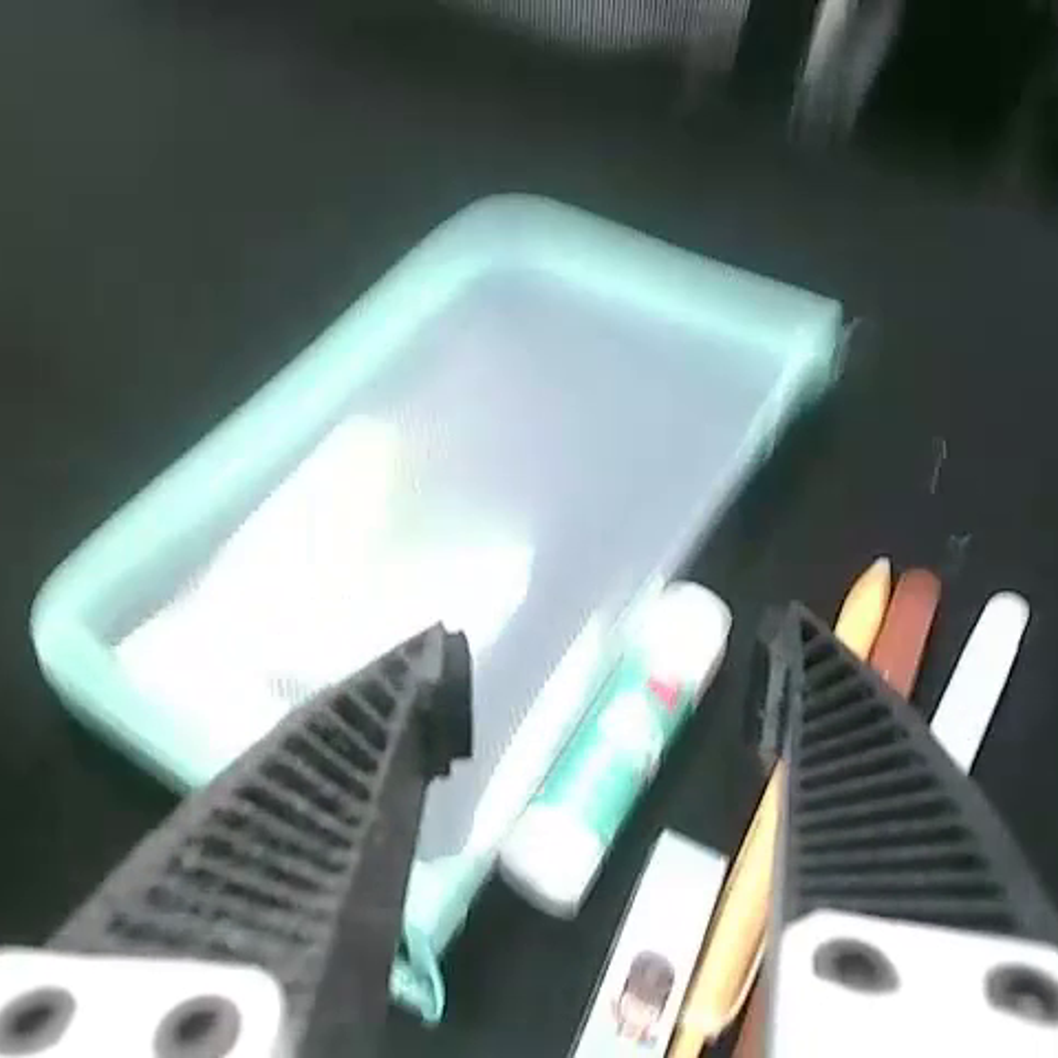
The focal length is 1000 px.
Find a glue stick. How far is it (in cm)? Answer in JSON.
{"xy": [609, 748], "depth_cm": 24.9}
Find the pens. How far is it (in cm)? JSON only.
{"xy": [915, 613], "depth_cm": 27.5}
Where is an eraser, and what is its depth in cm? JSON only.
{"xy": [642, 975], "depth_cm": 21.6}
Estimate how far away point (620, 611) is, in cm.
27.5
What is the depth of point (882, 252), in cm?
38.0
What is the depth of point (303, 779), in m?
0.10
